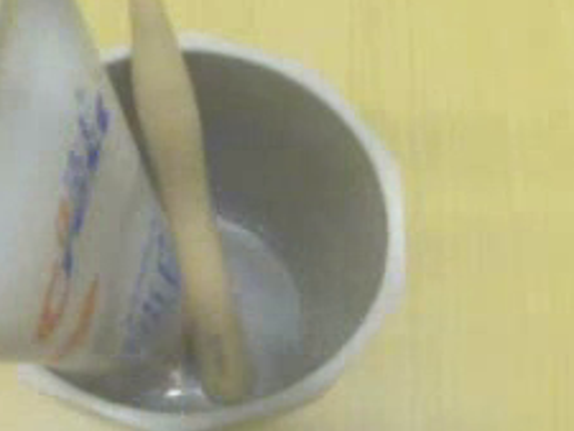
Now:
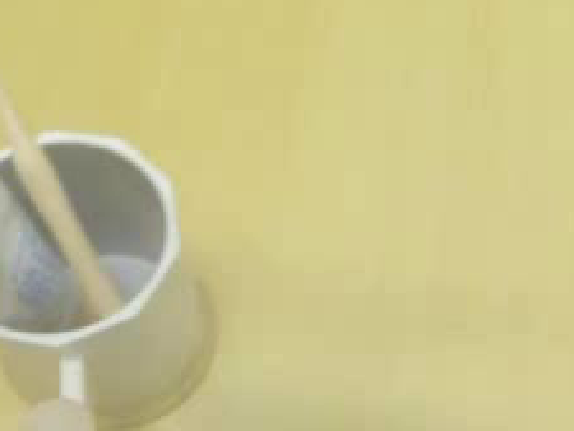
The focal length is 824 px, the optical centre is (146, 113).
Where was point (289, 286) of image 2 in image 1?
out of view
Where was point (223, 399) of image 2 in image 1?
out of view
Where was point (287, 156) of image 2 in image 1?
out of view
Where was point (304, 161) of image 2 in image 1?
out of view
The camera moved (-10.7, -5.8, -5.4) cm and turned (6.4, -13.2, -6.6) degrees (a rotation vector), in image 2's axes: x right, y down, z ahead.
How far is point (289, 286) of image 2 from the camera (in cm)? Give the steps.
Match in image 1: out of view, so can't triangulate
Depth ~ 33.8 cm
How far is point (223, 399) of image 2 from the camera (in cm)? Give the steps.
Match in image 1: out of view, so can't triangulate
Depth ~ 31.2 cm
